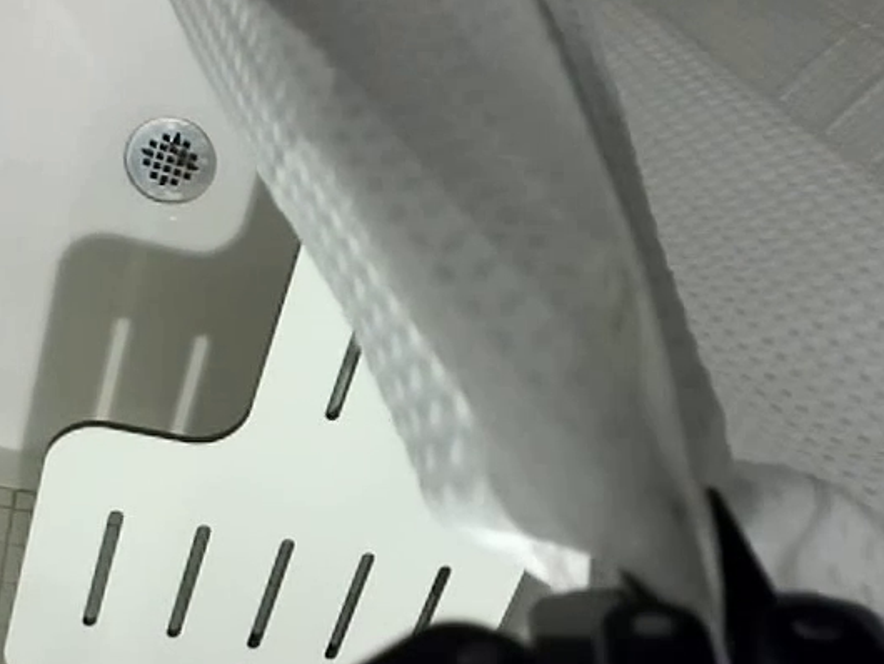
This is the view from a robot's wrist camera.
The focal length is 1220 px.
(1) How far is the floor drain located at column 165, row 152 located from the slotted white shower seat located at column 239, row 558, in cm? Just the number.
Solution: 57.0
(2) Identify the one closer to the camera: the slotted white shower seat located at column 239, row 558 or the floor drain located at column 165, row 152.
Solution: slotted white shower seat
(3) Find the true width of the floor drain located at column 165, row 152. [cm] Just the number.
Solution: 11.0
